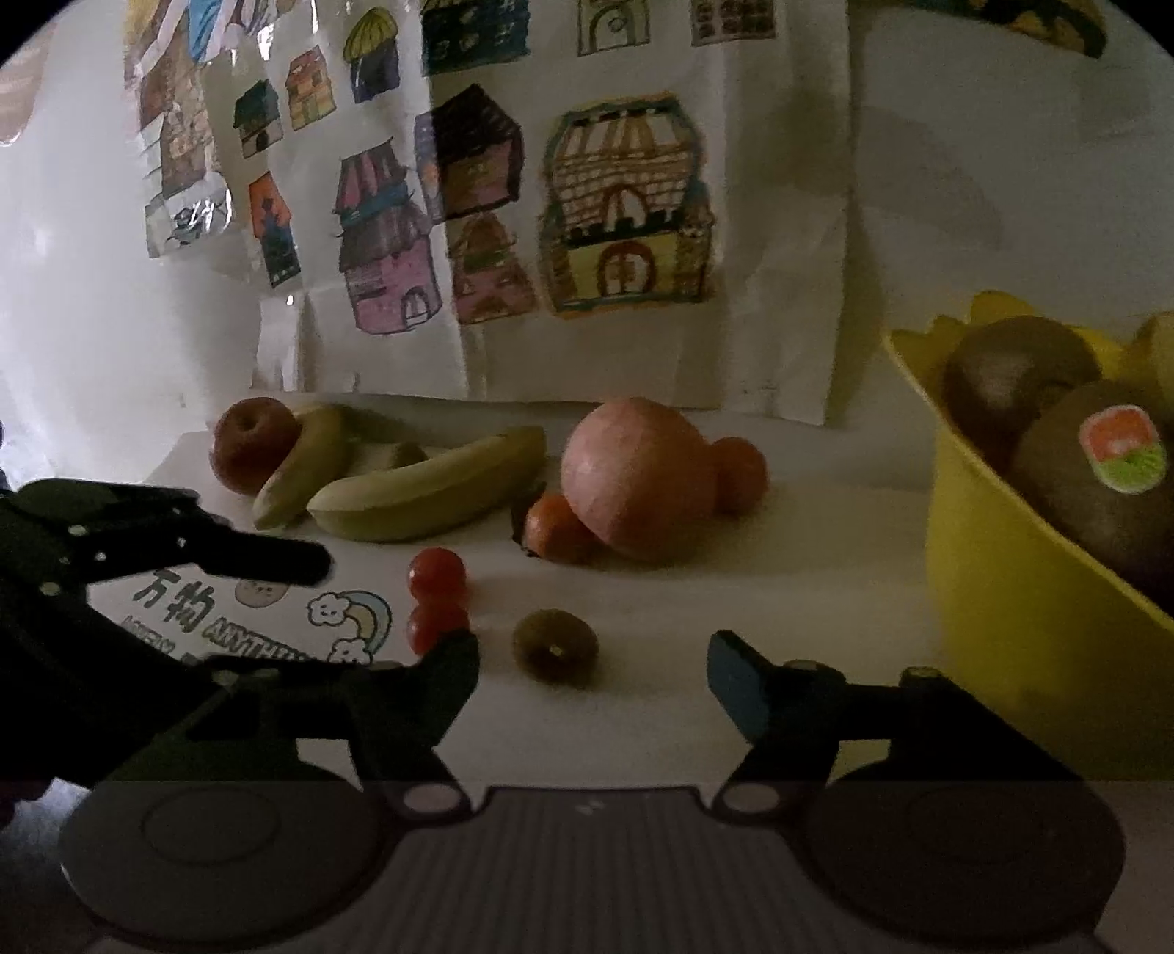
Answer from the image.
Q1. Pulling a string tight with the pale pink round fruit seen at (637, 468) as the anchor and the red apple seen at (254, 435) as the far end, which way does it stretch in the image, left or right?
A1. left

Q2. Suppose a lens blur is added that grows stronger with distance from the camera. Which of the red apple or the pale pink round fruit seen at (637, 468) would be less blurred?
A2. the pale pink round fruit

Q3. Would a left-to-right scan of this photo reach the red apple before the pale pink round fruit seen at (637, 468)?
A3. yes

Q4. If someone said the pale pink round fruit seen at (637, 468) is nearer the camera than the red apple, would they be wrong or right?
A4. right

